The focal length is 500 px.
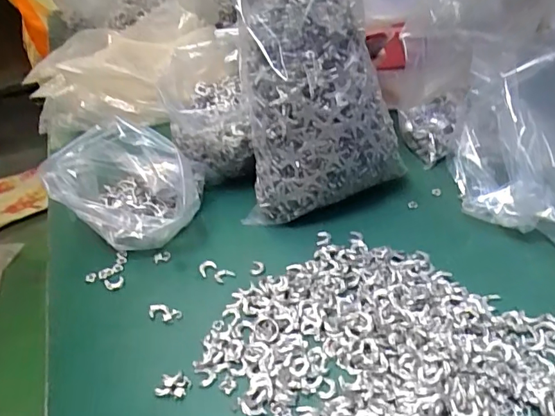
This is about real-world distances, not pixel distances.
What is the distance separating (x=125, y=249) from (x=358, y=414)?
0.969 ft

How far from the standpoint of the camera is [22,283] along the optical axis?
1767mm

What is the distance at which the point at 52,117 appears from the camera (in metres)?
0.791

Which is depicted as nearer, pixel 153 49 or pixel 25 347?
pixel 153 49

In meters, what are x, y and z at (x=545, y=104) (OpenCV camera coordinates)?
(0.309, -0.119, 0.576)

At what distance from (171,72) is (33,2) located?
107.5 cm

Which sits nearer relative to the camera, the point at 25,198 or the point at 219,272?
the point at 219,272

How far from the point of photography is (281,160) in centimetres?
48.8

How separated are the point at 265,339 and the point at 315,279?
7.7 centimetres

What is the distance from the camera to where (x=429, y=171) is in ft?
1.943

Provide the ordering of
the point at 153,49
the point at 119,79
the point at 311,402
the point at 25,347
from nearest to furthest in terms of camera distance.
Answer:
1. the point at 311,402
2. the point at 119,79
3. the point at 153,49
4. the point at 25,347

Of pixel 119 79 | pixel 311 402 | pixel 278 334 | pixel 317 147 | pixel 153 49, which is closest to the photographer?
pixel 311 402

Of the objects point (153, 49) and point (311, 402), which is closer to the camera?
point (311, 402)

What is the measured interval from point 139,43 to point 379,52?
0.492 metres

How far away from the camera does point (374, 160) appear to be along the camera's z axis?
50.9cm

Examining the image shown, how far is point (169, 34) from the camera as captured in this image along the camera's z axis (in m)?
0.915

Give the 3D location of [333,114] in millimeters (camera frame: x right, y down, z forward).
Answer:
(51, -85, 457)

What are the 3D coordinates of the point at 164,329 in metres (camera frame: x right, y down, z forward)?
(-0.100, 0.107, 0.442)

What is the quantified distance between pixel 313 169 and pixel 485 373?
0.234 meters

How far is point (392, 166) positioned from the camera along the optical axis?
532mm

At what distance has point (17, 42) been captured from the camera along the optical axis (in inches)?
97.75

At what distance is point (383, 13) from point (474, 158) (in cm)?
35.9

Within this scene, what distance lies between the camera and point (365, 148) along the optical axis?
1.620 feet
